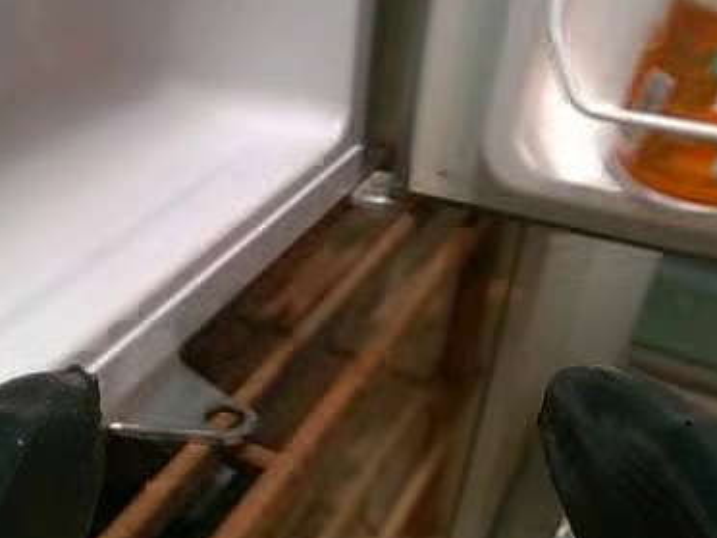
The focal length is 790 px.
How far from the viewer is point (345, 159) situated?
380 mm

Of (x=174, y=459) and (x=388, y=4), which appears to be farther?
(x=388, y=4)

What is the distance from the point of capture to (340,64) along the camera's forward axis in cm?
38.4

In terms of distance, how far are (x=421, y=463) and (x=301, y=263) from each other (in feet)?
0.99

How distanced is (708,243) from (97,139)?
0.26 metres

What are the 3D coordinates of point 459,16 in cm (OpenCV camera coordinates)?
(4.0, -10.1, 32.9)

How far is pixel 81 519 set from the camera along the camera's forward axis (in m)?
0.09

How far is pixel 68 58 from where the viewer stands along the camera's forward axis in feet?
1.38

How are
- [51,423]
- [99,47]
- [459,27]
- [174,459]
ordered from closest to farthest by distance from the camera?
1. [51,423]
2. [174,459]
3. [459,27]
4. [99,47]

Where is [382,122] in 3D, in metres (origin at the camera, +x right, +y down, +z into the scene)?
(0.011, -0.071, 0.395)

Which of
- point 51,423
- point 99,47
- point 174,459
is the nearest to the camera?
point 51,423

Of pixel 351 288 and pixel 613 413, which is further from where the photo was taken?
pixel 351 288

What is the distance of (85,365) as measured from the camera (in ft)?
0.78

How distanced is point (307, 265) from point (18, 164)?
0.449ft

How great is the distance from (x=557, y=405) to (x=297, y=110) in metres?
0.31

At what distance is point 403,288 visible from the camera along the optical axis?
14.23 inches

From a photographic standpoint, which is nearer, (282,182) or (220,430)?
(220,430)

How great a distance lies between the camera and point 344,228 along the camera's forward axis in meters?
0.38

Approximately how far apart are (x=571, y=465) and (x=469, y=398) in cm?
54.3

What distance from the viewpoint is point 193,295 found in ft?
0.90

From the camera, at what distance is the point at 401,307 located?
0.35m

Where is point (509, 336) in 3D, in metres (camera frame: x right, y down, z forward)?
(0.107, 0.049, 0.575)

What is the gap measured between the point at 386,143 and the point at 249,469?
197mm
